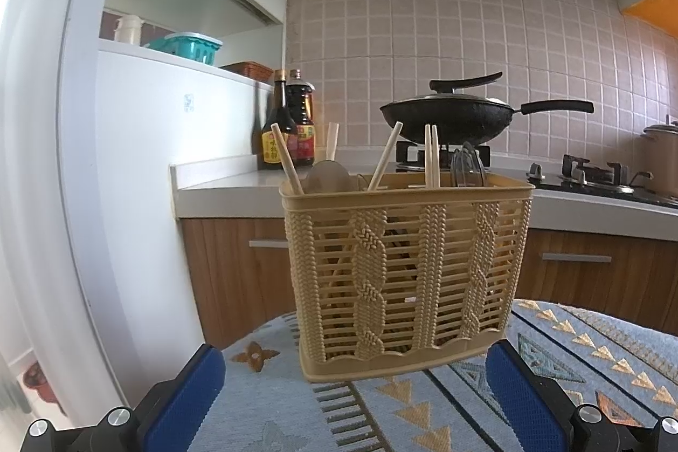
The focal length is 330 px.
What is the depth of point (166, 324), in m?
0.51
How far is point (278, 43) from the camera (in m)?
0.91
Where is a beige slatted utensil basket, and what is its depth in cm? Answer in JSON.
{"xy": [405, 273], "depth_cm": 21.9}
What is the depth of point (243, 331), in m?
0.60
